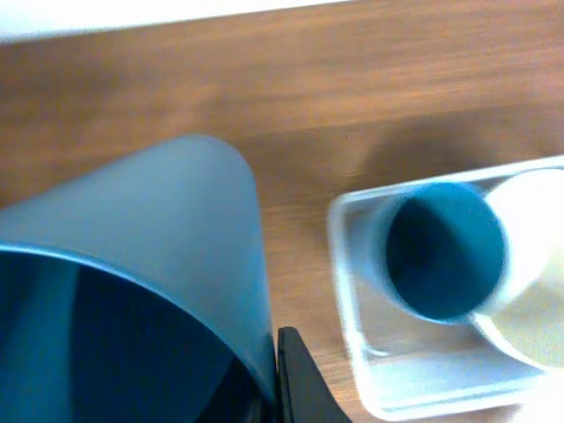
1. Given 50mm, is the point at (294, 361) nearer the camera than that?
no
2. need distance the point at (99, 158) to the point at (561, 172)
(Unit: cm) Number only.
45
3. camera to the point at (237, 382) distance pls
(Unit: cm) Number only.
7
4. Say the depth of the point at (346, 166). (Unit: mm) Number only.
420
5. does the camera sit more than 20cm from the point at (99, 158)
yes
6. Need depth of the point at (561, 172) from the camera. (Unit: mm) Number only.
323
